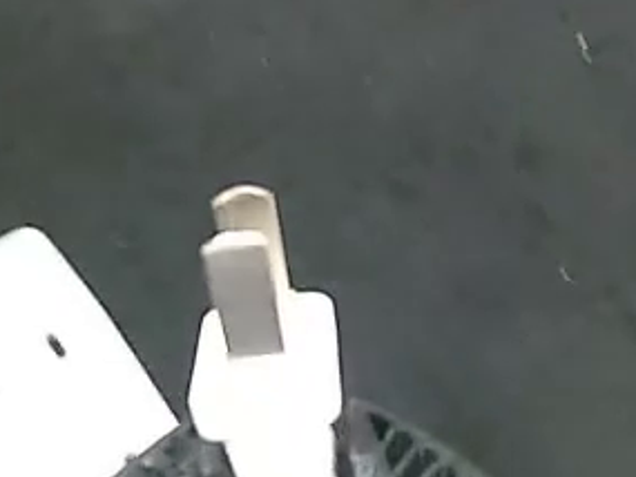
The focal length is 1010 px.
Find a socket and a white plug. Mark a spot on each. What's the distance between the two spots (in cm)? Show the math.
Socket: pixel (32, 373), depth ≈ 16.0 cm
White plug: pixel (264, 368), depth ≈ 12.0 cm
Gap across the image ≈ 4.1 cm
Depth gap = 16.0 - 12.0 = 4.0 cm
Straight-line distance = √(gap across the image² + depth gap²) = √(4.1² + 4.0²) = 5.7 cm
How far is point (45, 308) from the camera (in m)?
0.16
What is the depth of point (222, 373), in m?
0.12
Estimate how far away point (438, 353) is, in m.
0.19
